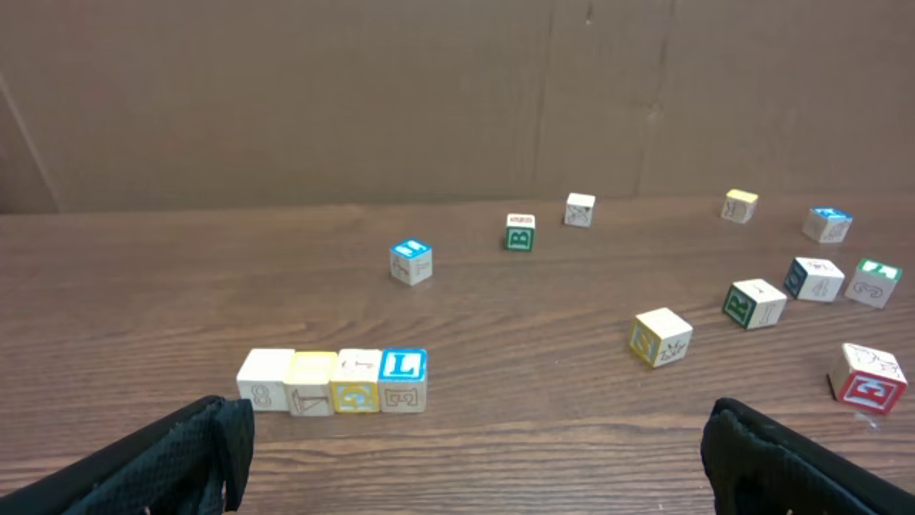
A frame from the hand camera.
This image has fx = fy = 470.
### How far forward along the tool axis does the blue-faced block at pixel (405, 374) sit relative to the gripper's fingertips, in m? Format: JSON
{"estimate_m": 0.163}

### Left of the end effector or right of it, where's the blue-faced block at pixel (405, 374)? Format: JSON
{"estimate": "left"}

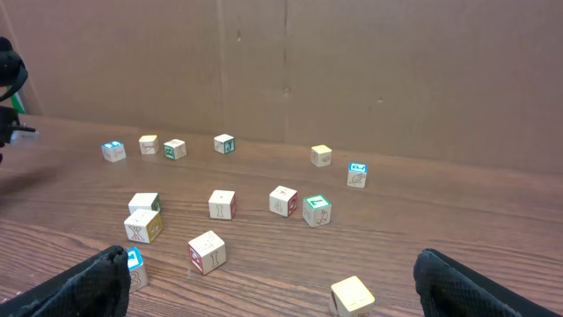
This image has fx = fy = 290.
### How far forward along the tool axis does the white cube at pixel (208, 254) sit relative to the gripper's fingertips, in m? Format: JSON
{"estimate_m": 0.164}

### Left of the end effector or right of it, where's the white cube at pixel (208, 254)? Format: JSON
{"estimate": "left"}

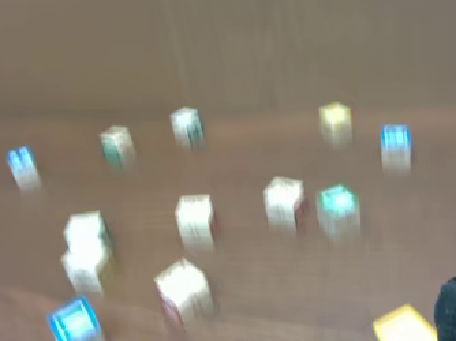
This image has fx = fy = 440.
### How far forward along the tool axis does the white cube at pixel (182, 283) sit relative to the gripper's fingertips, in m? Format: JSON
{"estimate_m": 0.190}

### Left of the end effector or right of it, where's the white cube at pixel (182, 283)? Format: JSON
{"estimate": "left"}

